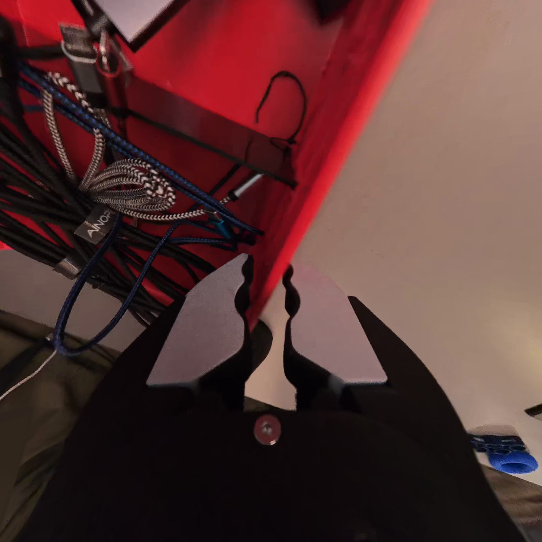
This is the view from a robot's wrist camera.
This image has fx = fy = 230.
**Question:** Distance from camera to the tabletop near [439, 205]: does it exceed 7 cm?
**Answer:** Yes

**Question:** Work out how much farther the red bin near [234, 73] lies from the camera than the grey hub near [141, 14] does. (in centimeters)
**Answer:** Around 6.1 cm

**Question:** how far apart point [246, 341] and the tabletop near [439, 205]
(in centimeters)
**Answer:** Around 17.4 cm

**Question:** How far away from the viewer does point [336, 442] sit, in centimeters?
**Answer:** Around 4.8 cm

**Question:** Could you work out the distance between the grey hub near [141, 14] and the red bin near [234, 73], in centimeters?
**Answer:** Around 7.2 cm

**Question:** Is point [34, 201] farther from the camera than point [63, 382]?
**Answer:** No

**Question:** What distance is there between point [233, 244] and point [34, 201], in centimeters?
**Answer:** Around 11.6 cm

